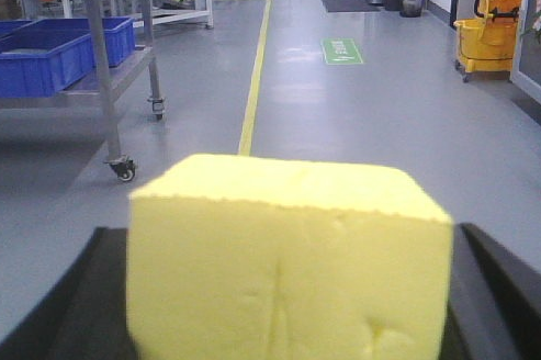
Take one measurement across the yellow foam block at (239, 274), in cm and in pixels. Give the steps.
Actual size ≈ 5.3 cm
Edge pixels: (126, 274), (449, 274)
Size in pixels = 449 - 126 = 323 px
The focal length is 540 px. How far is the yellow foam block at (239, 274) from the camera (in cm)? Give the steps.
Depth = focal length × actual size / size in pixels = 540 × 5.3 / 323 = 8.9 cm
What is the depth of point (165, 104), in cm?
299.6
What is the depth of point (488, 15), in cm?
310.7
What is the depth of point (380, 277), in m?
0.086
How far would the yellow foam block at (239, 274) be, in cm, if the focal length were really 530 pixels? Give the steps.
Depth = focal length × actual size / size in pixels = 530 × 5.3 / 323 = 8.7 cm
